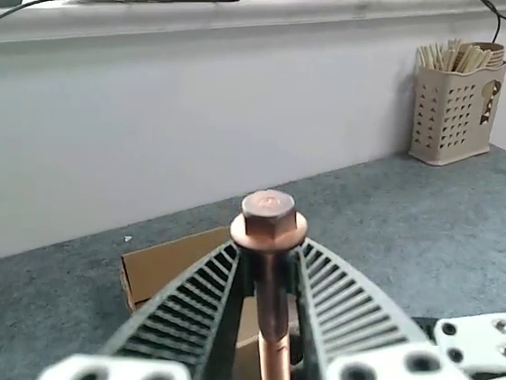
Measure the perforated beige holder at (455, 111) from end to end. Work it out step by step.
True size ≈ 15.5 cm
Endpoints: (453, 161), (461, 74)
Size in pixels = √((461 - 453)² + (161 - 74)²) = 87 px
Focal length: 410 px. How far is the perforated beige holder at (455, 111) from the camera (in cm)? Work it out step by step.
Distance from the camera = focal length · true size / size in pixels = 410 · 15.5 / 87 = 73.0 cm
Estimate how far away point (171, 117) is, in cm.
50.7
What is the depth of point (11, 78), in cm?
40.9
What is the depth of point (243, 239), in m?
0.122
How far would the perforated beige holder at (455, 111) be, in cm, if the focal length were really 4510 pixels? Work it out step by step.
Distance from the camera = focal length · true size / size in pixels = 4510 · 15.5 / 87 = 803.5 cm
